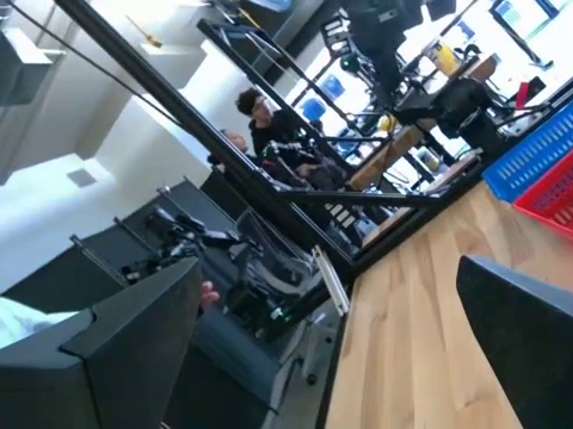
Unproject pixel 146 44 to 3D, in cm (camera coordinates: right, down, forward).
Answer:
(-111.8, -136.1, 313.0)

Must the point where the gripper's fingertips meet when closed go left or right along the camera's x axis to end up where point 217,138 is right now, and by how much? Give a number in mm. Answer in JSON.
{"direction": "left", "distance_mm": 147}

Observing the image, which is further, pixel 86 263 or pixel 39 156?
pixel 39 156

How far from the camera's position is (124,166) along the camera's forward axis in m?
3.942

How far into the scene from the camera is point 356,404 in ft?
1.546

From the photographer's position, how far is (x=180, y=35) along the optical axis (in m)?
3.439

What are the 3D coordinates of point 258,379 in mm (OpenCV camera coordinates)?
(-193, 1149, 2714)

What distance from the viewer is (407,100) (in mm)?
663

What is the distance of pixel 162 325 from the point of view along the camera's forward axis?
0.276 feet

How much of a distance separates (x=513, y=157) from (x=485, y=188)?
5.38 inches

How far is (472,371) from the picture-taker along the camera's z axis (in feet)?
1.183

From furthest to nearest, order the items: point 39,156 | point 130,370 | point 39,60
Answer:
point 39,156 > point 39,60 > point 130,370

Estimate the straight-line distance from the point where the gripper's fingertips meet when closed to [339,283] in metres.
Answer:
0.660

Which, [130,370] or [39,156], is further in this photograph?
[39,156]

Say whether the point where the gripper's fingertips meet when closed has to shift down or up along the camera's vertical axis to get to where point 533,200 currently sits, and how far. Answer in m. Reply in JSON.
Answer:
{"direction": "up", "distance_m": 0.033}

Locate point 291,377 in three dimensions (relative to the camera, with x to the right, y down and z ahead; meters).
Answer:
(0.042, 1.202, 2.871)

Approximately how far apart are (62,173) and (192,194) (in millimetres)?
1334

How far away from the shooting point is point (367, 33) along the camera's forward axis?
0.518 m

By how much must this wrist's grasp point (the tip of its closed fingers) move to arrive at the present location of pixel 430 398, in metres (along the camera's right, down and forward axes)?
(0.128, 0.165, 0.270)

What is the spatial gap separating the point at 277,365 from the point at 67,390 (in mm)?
3081

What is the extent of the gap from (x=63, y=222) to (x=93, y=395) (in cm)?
390.1

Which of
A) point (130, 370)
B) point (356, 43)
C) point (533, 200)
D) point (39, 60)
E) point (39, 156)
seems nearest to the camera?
point (130, 370)

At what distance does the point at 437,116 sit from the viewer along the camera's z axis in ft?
2.120

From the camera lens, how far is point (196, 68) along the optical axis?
145.46 inches

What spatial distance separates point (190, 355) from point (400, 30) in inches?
94.22

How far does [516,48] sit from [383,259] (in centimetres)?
371.3

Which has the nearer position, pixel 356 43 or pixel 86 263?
pixel 356 43
